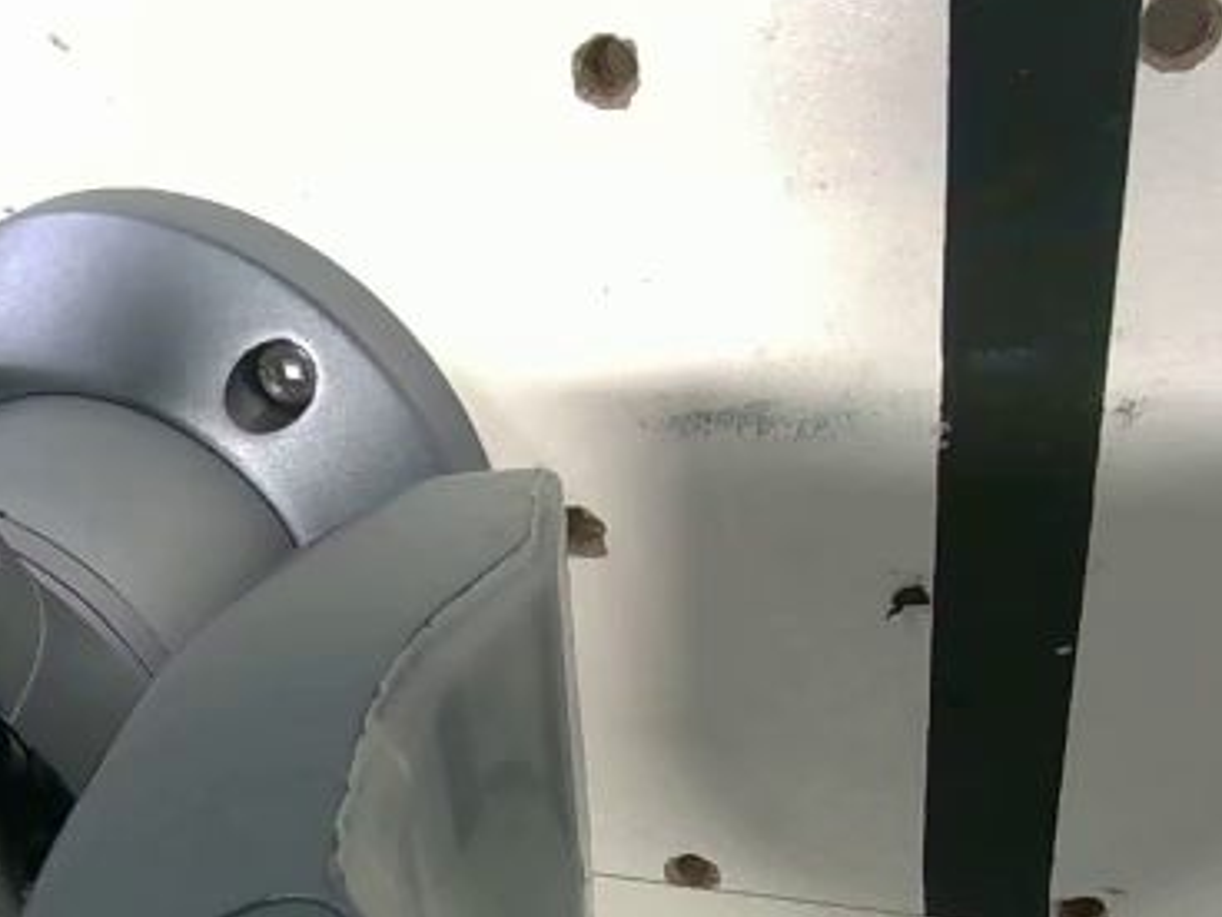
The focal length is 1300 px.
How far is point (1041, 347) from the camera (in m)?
0.162
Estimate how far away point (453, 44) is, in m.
0.163
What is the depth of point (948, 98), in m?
0.150
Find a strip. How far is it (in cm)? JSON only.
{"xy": [1047, 4], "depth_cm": 14.2}
